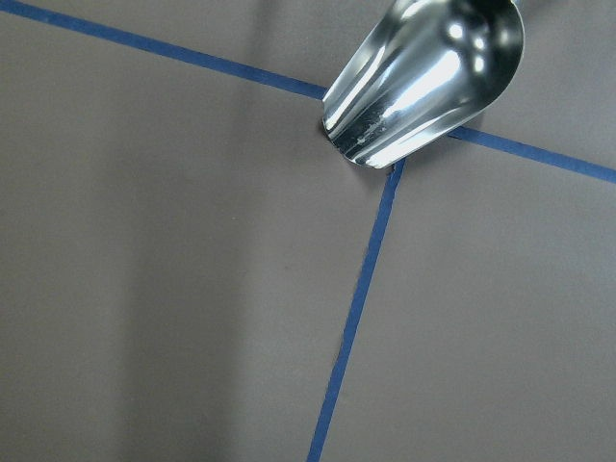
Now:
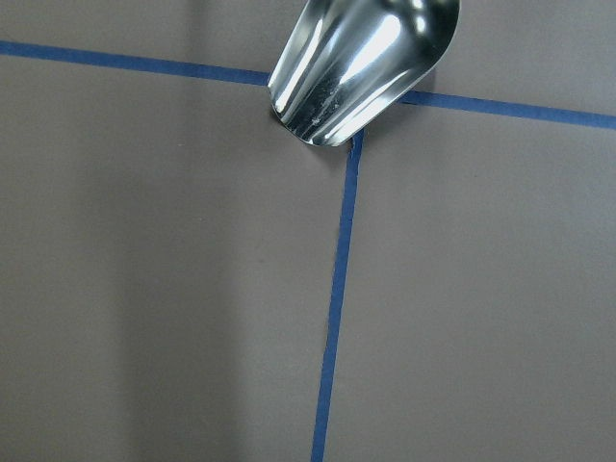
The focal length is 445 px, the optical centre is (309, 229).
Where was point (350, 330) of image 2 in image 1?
[362, 348]
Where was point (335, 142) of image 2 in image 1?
[378, 165]
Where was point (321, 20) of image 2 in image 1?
[384, 46]
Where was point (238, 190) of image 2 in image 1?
[275, 195]
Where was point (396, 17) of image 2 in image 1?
[456, 54]
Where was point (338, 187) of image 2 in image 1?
[372, 207]
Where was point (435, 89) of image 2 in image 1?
[482, 128]
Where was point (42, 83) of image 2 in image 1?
[102, 63]
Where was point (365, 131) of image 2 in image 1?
[408, 158]
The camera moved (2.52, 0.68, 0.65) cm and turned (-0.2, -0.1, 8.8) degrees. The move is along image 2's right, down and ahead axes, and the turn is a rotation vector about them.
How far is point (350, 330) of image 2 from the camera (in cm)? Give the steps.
Match in image 1: (362, 348)
Lens distortion: small
Without the rotation = (362, 348) rotated by (0.2, 0.1, -8.8) degrees = (380, 337)
Shift in x = 380 − 350 = 30 px
Pixels from centre = 380 − 309 = 71 px
Depth = (focal length × move right − pixels from centre × move ahead) ÷ shift = (445 × 2.52 − 71 × 0.65) ÷ 30 = (1121.4 − 46.15) ÷ 30 = 1075.25 ÷ 30 = 35.8 cm
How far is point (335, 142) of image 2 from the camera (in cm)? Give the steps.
Match in image 1: (378, 165)
Lens distortion: small
Without the rotation = (378, 165) rotated by (0.2, 0.1, -8.8) degrees = (368, 154)
Shift in x = 368 − 335 = 33 px
Pixels from centre = 368 − 309 = 59 px
Depth = (focal length × move right − pixels from centre × move ahead) ÷ shift = (445 × 2.52 − 59 × 0.65) ÷ 33 = (1121.4 − 38.35) ÷ 33 = 1083.05 ÷ 33 = 32.8 cm
